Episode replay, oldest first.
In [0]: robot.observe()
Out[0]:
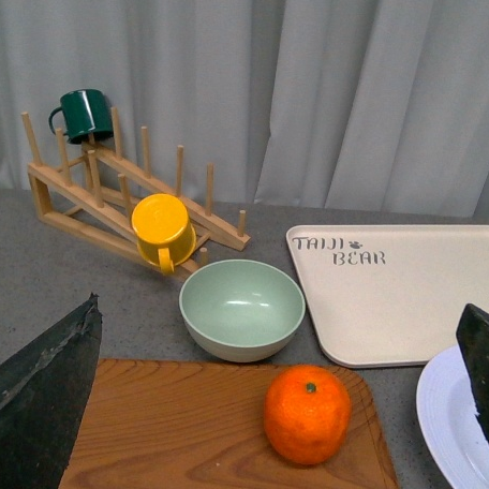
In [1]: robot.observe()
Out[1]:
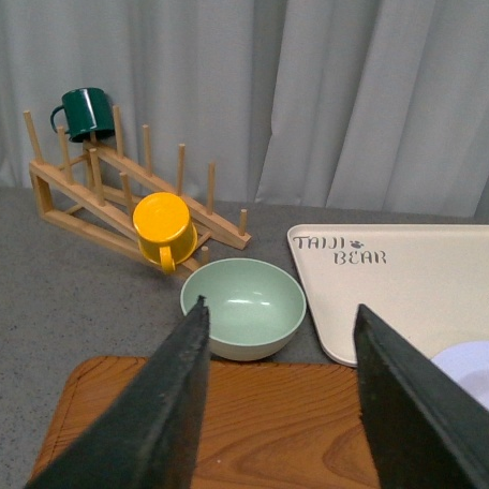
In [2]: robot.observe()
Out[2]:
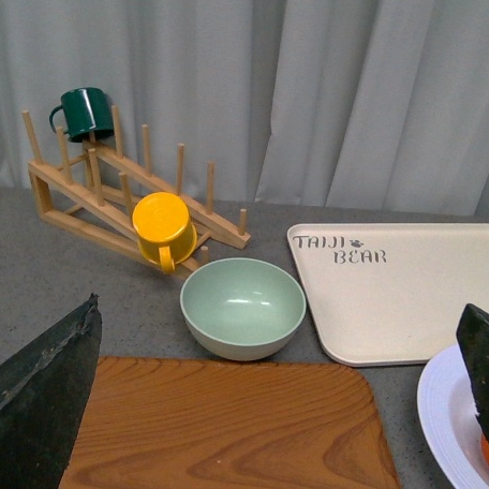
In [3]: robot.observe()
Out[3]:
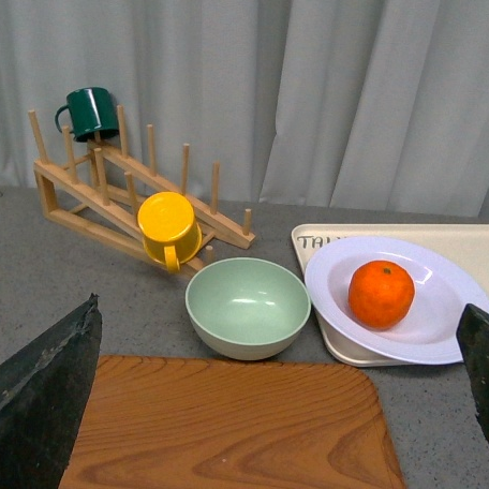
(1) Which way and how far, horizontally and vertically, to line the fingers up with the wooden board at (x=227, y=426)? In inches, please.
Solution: left by 0.7 inches, then down by 10.6 inches
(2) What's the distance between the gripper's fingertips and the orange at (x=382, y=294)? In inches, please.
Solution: 15.6 inches
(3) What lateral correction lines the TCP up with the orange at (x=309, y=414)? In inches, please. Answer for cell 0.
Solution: right by 1.8 inches
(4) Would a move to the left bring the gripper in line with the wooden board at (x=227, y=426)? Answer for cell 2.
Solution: yes
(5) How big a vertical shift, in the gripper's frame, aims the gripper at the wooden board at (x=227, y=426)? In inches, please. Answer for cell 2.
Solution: down by 10.6 inches
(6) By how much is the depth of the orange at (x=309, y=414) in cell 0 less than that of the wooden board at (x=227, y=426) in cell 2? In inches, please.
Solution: 2.1 inches
